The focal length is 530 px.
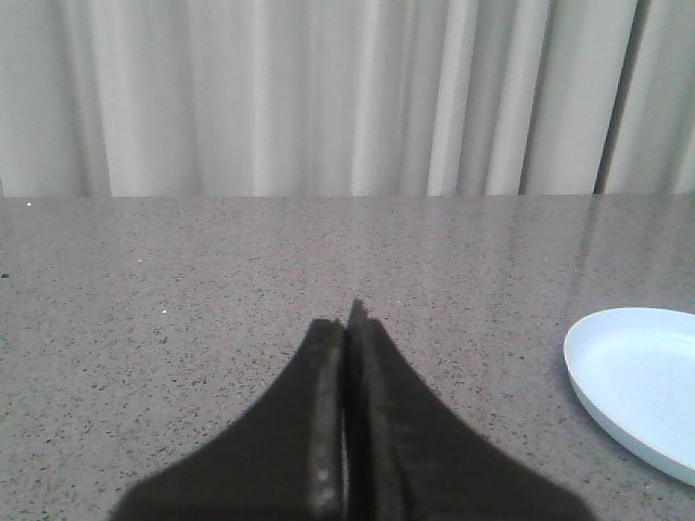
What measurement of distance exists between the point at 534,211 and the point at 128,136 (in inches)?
20.34

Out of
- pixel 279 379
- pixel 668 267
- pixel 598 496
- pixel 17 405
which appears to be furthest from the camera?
pixel 668 267

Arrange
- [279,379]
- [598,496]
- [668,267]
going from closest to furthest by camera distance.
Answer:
[279,379] < [598,496] < [668,267]

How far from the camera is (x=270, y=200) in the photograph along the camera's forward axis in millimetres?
694

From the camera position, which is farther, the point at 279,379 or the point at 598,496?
the point at 598,496

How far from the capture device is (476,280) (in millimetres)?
510

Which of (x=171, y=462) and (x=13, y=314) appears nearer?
(x=171, y=462)

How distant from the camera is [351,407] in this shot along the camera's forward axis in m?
0.100

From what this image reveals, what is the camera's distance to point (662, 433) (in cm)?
33.2

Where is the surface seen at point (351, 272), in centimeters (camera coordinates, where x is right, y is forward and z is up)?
(0.3, 51.6, -3.5)

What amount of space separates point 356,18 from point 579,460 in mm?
524

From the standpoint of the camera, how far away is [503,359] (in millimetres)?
397

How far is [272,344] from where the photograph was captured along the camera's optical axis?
1.330 ft

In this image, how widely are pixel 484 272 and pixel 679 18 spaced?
1.505 feet

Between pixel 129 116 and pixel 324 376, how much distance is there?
2.080 feet

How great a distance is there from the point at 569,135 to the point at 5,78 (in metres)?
0.707

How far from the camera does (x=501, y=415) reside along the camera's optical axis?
344 millimetres

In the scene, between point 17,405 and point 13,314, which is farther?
point 13,314

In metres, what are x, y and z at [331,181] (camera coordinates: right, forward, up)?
(-0.023, 0.721, 0.074)

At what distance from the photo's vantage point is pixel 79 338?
1.331 feet

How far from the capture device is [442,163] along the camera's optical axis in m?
0.714

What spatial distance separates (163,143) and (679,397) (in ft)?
1.944

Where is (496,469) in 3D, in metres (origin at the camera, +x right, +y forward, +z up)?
(0.018, 0.064, -0.028)
